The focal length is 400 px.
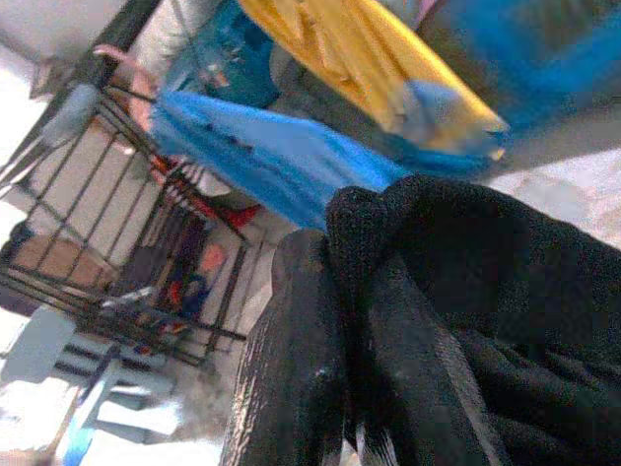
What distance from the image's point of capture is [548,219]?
0.336 ft

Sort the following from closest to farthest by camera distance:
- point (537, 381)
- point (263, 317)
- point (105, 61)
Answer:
point (263, 317), point (537, 381), point (105, 61)

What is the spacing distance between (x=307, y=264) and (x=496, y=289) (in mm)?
62

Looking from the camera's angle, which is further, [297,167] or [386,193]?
[297,167]

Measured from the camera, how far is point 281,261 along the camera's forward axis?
78 mm

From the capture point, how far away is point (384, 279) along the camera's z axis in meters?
0.068

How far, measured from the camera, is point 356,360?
0.064m

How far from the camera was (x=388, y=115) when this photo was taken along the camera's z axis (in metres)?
0.769

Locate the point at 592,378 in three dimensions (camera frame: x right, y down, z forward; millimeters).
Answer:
(75, 39, 103)

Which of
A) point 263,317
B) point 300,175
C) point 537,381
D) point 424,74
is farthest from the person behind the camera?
point 424,74

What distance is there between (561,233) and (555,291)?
16mm

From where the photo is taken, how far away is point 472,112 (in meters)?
0.704

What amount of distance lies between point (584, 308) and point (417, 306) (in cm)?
7.6

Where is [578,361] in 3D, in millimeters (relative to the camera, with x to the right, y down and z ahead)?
(73, 35, 107)

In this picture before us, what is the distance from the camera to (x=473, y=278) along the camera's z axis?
0.340ft

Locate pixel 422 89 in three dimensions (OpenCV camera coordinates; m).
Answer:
(0.197, -0.254, 0.693)

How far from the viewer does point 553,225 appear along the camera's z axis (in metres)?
0.103

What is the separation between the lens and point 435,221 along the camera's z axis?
92 millimetres

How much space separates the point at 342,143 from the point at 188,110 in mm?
199

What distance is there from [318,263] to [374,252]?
1.0 cm

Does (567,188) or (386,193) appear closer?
(386,193)
